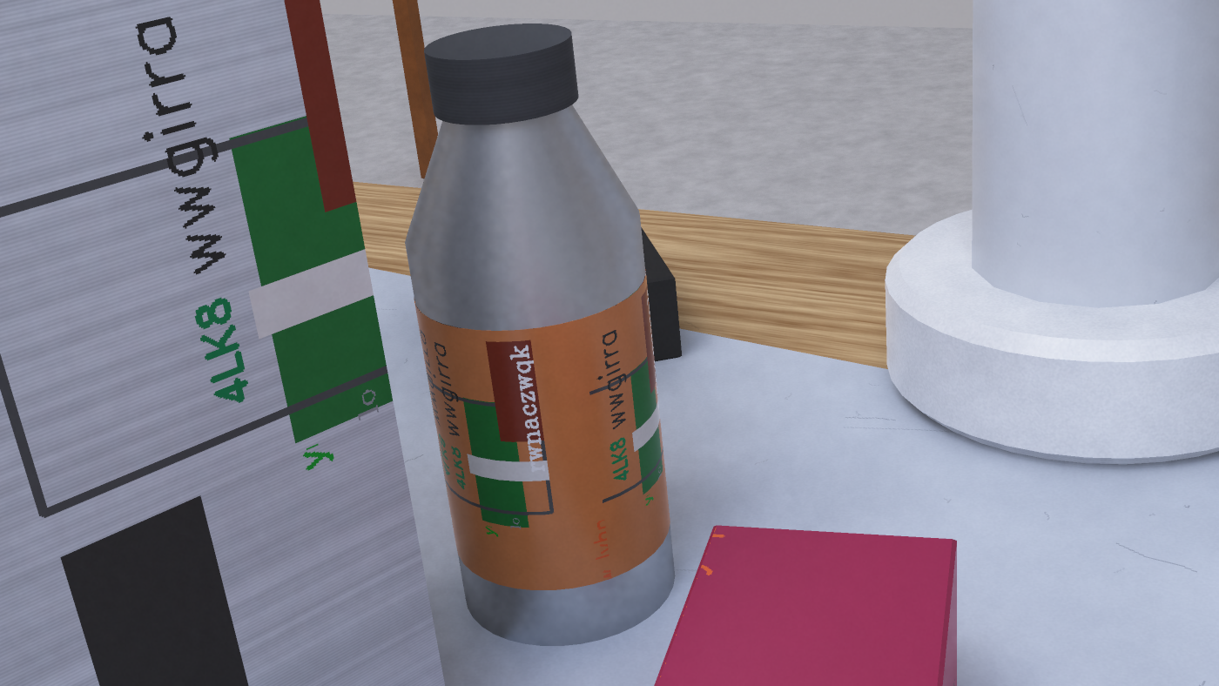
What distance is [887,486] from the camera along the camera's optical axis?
370 millimetres

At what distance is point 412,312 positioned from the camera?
50.8cm

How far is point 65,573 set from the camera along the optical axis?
22.4 centimetres

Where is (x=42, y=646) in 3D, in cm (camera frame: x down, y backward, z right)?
(4.7, -22.4, -8.8)

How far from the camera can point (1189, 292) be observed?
374 millimetres

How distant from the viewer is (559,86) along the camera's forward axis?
285 millimetres

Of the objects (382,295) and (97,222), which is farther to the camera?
(382,295)

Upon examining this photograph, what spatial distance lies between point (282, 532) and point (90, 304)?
0.181 ft

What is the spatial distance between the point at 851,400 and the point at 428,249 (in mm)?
166

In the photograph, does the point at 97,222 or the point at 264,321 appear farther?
the point at 264,321

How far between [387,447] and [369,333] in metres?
0.022

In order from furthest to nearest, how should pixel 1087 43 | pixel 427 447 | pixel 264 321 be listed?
pixel 427 447
pixel 1087 43
pixel 264 321

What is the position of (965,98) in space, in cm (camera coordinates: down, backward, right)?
(-67.8, -399.4, 98.7)

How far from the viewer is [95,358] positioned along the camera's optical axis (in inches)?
8.58

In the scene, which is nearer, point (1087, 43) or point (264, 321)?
point (264, 321)

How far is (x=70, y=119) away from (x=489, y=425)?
119 mm

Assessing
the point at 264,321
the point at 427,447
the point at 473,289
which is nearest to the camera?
the point at 264,321

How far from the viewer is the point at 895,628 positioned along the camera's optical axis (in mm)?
249

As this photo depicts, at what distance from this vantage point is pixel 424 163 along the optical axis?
3.795 meters

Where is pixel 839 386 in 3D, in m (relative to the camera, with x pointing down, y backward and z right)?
(0.013, -0.423, 0.068)

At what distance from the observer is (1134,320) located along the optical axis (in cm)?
36.3

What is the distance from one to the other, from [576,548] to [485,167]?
85 mm

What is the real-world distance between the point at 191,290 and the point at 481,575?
120 mm
